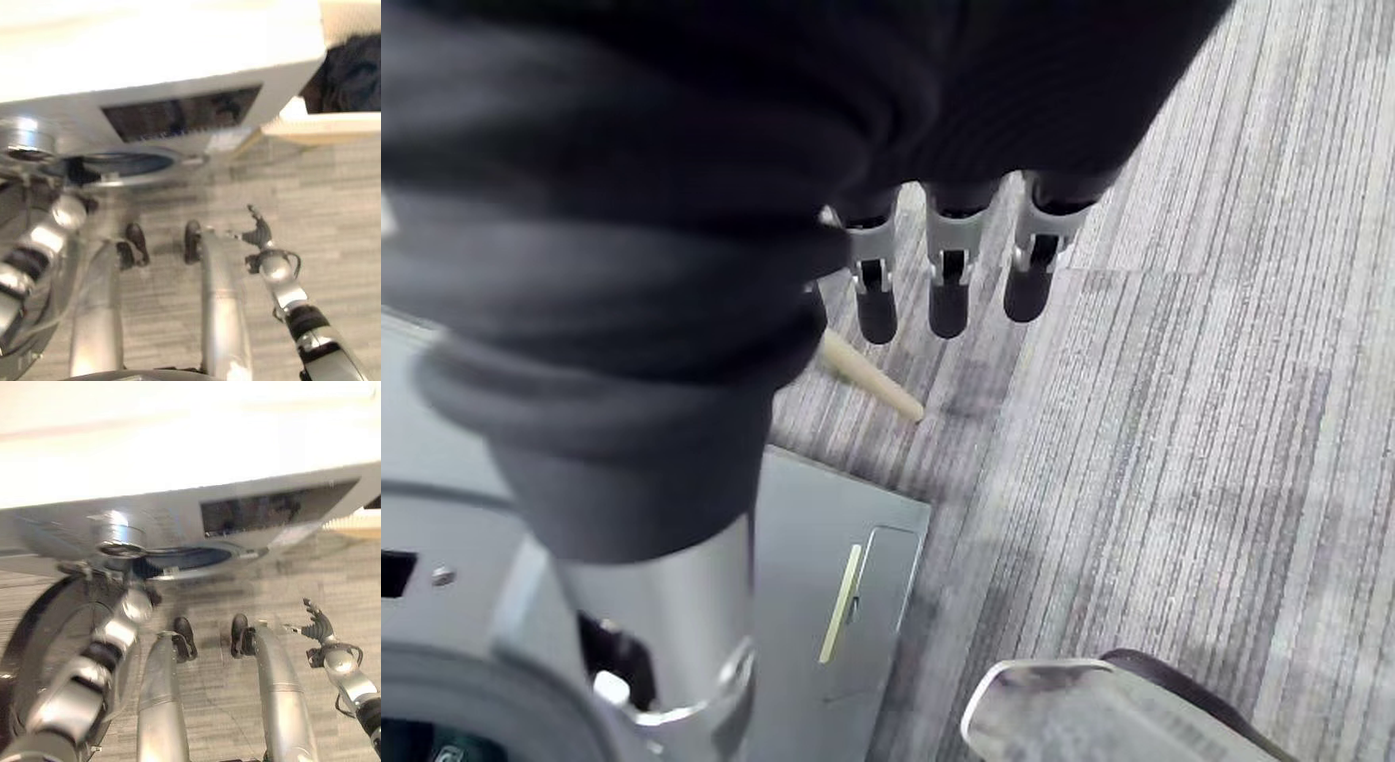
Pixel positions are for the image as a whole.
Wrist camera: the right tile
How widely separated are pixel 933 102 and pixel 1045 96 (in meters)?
0.018

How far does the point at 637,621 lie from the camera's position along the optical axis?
74mm

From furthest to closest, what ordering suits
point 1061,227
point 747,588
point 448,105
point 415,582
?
point 415,582 → point 1061,227 → point 747,588 → point 448,105

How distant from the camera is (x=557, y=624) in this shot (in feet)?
0.679

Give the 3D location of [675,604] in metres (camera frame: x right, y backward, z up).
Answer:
(-0.028, -0.074, -0.029)

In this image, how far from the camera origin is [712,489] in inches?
2.60

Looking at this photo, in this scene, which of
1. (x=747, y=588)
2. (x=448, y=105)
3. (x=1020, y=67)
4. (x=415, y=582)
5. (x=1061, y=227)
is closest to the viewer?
(x=448, y=105)

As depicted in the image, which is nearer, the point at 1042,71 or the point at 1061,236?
the point at 1042,71

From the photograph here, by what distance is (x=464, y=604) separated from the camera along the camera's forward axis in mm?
181

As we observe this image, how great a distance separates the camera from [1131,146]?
3.49 inches

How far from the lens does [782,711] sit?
342 mm

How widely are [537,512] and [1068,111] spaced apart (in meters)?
0.092

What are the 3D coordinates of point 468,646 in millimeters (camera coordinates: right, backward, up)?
(-145, -183, -89)

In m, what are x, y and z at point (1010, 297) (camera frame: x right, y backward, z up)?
(0.049, -0.166, 0.036)

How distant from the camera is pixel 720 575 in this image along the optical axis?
0.076m

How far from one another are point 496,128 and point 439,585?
19.9 centimetres

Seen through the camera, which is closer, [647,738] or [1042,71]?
[1042,71]

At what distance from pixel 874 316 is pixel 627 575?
12.5 cm

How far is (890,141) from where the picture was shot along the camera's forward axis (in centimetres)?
6.7

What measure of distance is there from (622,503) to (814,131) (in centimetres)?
4.8

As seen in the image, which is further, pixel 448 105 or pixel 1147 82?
pixel 1147 82

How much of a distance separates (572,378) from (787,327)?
0.94 inches

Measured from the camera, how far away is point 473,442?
0.593 ft
